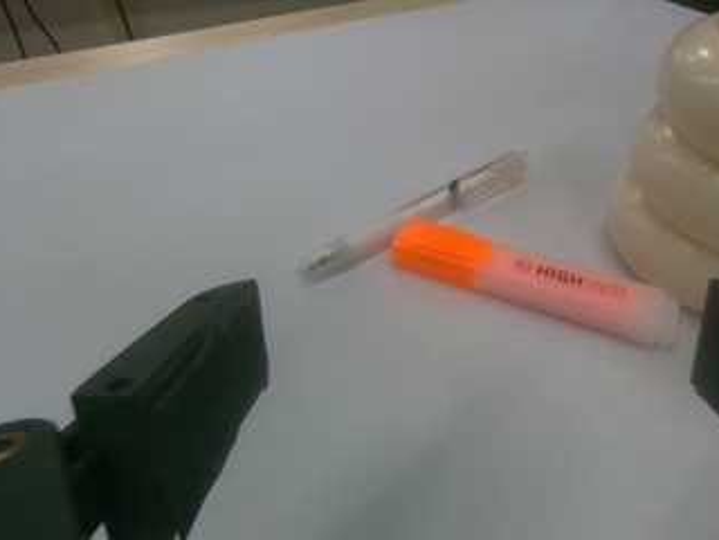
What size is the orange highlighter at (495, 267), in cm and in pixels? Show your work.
Real span ≈ 12.0 cm
Edges: (396, 237), (677, 324)
Span in the image = √((677 − 396)² + (324 − 237)²) = 294 px
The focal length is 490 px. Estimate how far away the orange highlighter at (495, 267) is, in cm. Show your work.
Distance from the camera = focal length × real span ÷ span in the image = 490 × 12.0 ÷ 294 = 20.0 cm
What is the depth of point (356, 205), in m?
0.248
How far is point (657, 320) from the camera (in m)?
0.191
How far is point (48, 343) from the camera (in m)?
0.181
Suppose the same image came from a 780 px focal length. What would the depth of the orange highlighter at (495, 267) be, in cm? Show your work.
Distance from the camera = focal length × real span ÷ span in the image = 780 × 12.0 ÷ 294 = 31.8 cm
